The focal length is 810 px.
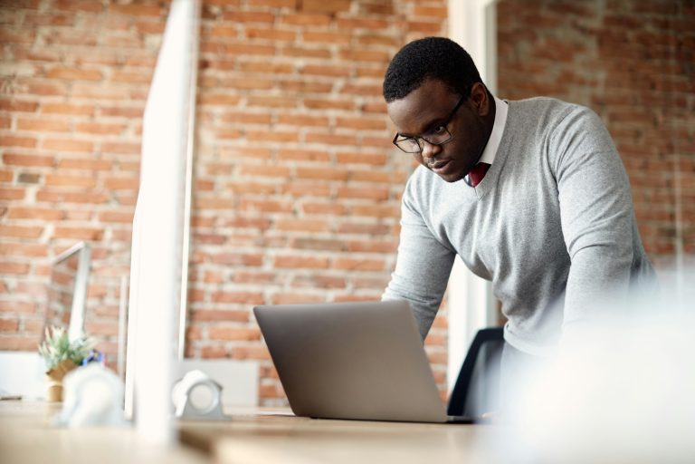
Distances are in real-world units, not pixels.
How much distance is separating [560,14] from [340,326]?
2.75m

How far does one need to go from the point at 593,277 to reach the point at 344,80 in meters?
2.49

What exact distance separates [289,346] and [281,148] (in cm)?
230

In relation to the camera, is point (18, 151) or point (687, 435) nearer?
point (687, 435)

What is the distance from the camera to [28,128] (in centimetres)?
354

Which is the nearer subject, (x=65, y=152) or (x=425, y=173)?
(x=425, y=173)

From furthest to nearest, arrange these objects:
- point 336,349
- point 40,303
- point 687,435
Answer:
point 40,303 > point 336,349 > point 687,435

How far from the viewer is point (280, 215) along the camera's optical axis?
3627 mm

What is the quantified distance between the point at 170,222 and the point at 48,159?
306 centimetres

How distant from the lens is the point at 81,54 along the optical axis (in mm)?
3627

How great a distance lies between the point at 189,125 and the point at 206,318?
87 cm

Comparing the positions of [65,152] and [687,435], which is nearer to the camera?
[687,435]

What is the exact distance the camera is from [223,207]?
11.8 ft

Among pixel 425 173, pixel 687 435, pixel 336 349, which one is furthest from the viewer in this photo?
pixel 425 173

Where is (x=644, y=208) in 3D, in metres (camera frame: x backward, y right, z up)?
(-3.31, 1.22, 0.09)

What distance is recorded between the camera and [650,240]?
3.29 meters

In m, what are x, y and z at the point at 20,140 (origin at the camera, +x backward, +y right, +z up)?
(-3.52, -1.42, 0.40)

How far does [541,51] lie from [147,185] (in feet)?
9.72

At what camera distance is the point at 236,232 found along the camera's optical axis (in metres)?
3.60

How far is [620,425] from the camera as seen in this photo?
2.15ft

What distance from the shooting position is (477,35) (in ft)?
12.2

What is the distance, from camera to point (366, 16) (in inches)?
150

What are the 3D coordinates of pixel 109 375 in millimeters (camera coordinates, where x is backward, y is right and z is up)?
(-892, -262, -158)
